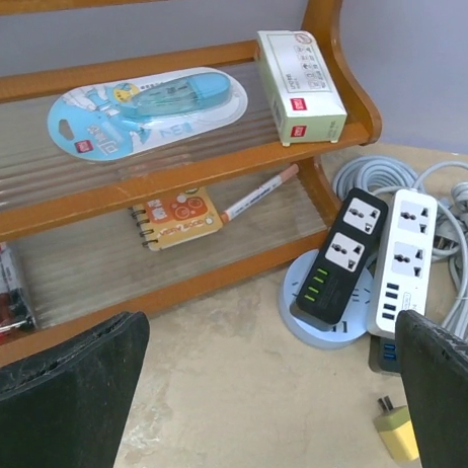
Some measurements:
> To place the round blue socket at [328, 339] at the black power strip at [356, 232], would a person move it down or up in the picture?
up
> quick one: does the white power strip at [403, 263] move right or left to get to the round blue socket?
left
> what's the camera-frame offset from the black power strip at [356, 232] to the white power strip at [403, 263] (left/right, up/down, forward/back)? I need it in centimeters. A rough figure will do.
5 centimetres right, then 3 centimetres down, then 2 centimetres back
> In terms of width, is the white power strip at [403, 263] smaller than 3 centimetres?
no
